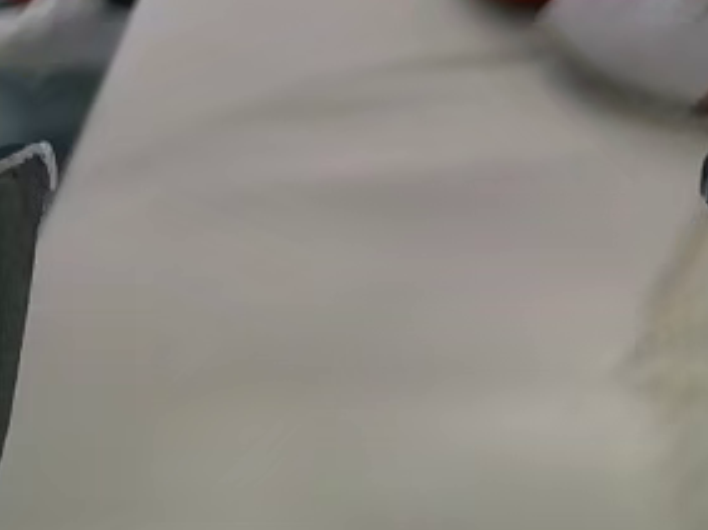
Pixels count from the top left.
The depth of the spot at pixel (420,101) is 15.2 in.
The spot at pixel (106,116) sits 14.3 in from the camera.
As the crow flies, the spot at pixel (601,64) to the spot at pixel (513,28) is 2.0 in.
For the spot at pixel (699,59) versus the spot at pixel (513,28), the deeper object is the spot at pixel (513,28).
